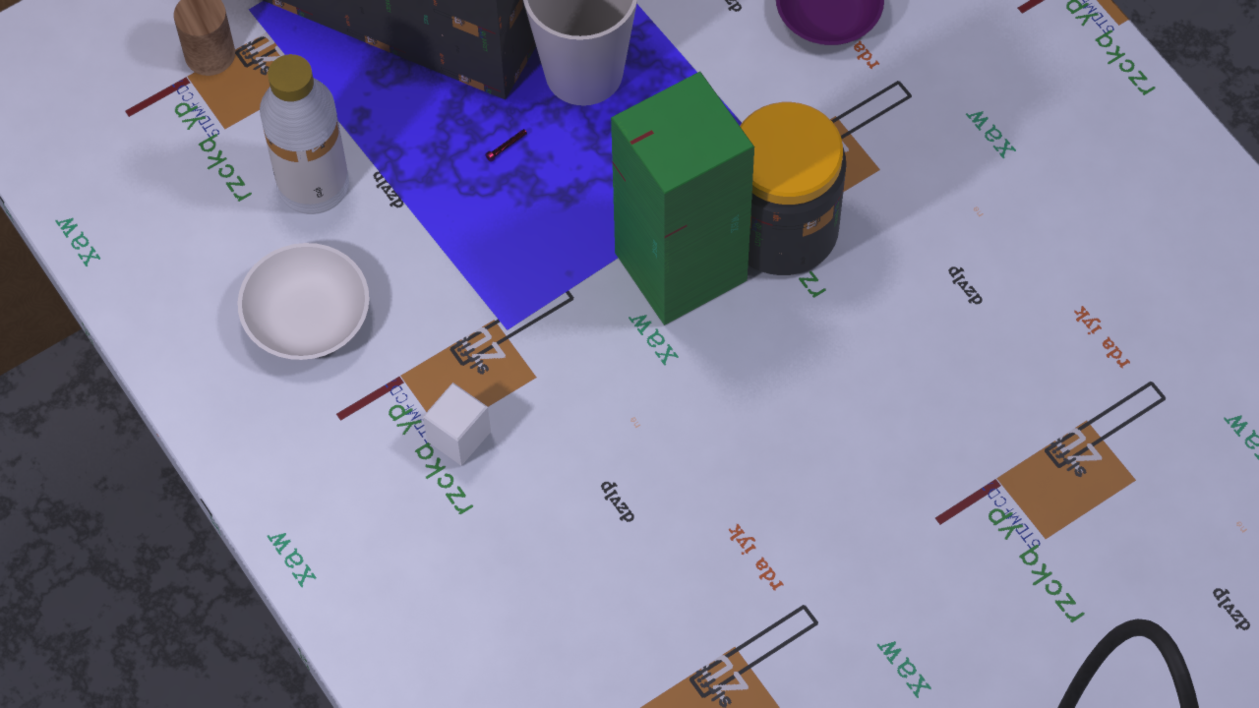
the cup at (585, 57) z-depth	6.8 feet
the bottle at (303, 138) z-depth	6.6 feet
depth of the box at (682, 197)	6.3 feet
depth of the bolt at (505, 146)	7.0 feet
